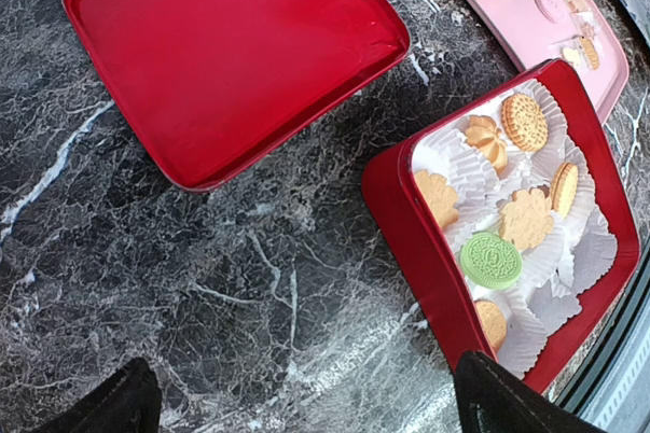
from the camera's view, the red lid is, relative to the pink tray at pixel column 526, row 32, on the left.
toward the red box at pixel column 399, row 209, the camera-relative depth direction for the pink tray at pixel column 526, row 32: closer
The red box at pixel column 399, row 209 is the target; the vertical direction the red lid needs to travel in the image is down.
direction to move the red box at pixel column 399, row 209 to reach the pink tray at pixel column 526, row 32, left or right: right
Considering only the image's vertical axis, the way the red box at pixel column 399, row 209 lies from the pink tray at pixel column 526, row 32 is down.
